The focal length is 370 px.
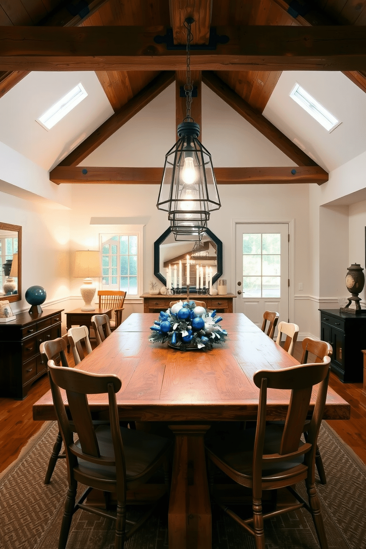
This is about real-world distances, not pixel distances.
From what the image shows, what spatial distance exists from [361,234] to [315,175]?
1098 mm

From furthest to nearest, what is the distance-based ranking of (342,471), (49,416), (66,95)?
(66,95), (342,471), (49,416)

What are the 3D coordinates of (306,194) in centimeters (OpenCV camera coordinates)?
(214, -139, 638)

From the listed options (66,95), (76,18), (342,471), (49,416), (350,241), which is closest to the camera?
(49,416)

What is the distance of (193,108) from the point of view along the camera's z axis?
15.8 feet

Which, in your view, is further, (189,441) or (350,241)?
(350,241)

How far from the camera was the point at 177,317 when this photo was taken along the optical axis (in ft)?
8.35

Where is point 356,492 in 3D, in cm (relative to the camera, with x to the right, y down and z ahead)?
(104, 131, 221)

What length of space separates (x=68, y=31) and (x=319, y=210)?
442 centimetres

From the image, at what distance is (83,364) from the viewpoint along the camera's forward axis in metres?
2.21

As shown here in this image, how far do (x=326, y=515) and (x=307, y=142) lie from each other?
4.66 meters

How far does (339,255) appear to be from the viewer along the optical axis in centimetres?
583

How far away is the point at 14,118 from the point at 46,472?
338 centimetres

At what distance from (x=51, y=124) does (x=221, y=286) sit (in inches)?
132

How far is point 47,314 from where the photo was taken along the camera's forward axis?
4.53 metres

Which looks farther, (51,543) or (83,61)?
(83,61)

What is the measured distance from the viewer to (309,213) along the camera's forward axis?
6371mm

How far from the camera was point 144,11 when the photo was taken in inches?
178

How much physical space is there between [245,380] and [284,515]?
32.1 inches

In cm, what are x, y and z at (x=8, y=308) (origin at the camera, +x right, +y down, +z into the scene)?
(-188, 37, 397)

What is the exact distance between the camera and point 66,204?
6082mm

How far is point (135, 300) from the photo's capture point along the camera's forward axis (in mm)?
6441

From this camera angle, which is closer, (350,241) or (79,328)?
(79,328)
